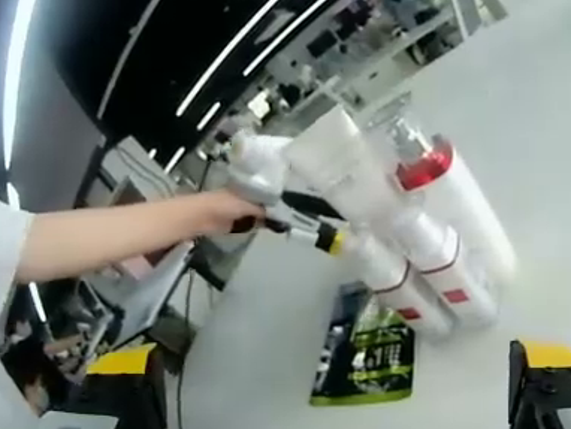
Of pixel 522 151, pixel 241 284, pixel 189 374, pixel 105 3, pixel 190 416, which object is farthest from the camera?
pixel 105 3

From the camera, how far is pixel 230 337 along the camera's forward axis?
21.36 inches

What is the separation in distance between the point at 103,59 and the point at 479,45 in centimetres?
341.0

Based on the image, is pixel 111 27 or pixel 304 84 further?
pixel 304 84

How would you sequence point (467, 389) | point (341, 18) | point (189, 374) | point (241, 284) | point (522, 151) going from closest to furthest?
point (467, 389), point (522, 151), point (189, 374), point (241, 284), point (341, 18)

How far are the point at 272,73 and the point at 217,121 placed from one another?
3.743 feet

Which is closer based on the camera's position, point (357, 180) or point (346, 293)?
point (357, 180)

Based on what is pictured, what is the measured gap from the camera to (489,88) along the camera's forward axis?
459mm

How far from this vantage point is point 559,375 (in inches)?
2.18

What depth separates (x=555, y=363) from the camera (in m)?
0.06

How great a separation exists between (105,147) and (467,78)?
0.80 metres

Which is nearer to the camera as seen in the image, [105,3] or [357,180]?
[357,180]

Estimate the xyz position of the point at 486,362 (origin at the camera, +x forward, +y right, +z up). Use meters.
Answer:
(0.170, 0.135, -0.106)

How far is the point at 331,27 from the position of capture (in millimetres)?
4203

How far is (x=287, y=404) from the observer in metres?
0.30

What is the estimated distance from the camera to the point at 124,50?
277.3cm

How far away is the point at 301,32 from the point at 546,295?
5077mm

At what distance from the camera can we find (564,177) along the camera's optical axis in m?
0.21

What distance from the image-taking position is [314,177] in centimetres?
22.5

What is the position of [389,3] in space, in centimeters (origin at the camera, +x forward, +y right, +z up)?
(342.7, 129.3, 287.1)

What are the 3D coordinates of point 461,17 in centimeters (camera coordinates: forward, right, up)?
(126.5, 90.0, 107.7)

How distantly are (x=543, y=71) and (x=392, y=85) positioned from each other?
80.11 inches
